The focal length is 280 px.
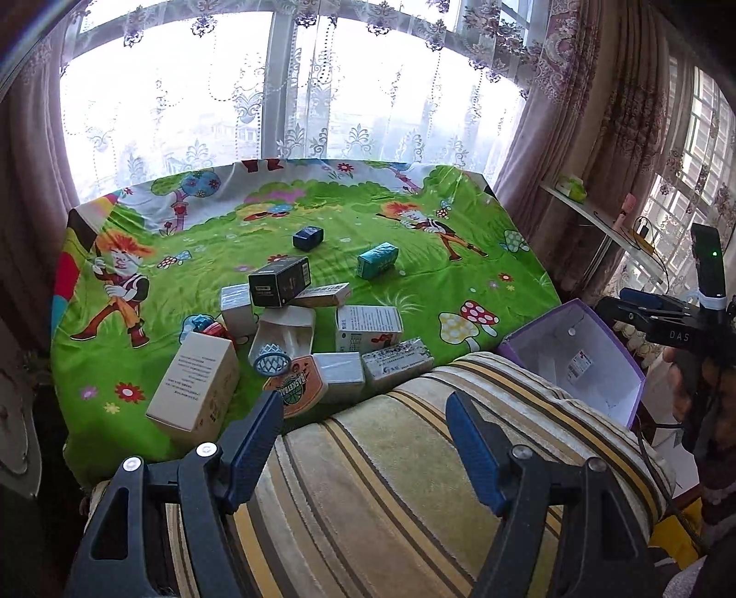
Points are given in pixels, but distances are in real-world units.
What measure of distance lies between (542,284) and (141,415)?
0.682 meters

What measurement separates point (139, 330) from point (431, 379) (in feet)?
1.170

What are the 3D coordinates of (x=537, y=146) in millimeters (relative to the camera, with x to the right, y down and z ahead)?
(677, -666, 800)

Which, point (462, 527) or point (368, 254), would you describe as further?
point (368, 254)

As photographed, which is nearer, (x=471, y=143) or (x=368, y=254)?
(x=368, y=254)

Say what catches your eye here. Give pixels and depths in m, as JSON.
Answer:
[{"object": "black box", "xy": [280, 280], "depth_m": 0.297}, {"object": "striped cushion", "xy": [414, 483], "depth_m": 0.150}, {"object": "green sheet", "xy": [460, 276], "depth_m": 0.456}, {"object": "teal box", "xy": [377, 261], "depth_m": 0.398}, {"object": "blue box", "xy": [307, 238], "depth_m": 0.429}]

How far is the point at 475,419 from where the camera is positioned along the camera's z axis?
0.091 metres

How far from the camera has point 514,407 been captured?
19.6 cm

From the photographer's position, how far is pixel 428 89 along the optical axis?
2.195ft

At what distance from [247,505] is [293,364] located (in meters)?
0.136

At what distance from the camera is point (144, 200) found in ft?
1.482

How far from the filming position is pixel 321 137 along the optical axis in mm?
665

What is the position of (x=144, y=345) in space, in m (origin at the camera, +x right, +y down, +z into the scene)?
(-0.266, 0.033, 0.269)

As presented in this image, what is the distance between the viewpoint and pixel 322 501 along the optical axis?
0.143 metres

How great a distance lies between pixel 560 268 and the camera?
4.988ft

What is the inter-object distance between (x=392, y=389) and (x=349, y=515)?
0.144 metres

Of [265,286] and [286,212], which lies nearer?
[265,286]

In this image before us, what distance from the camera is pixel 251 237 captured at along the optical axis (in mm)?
459
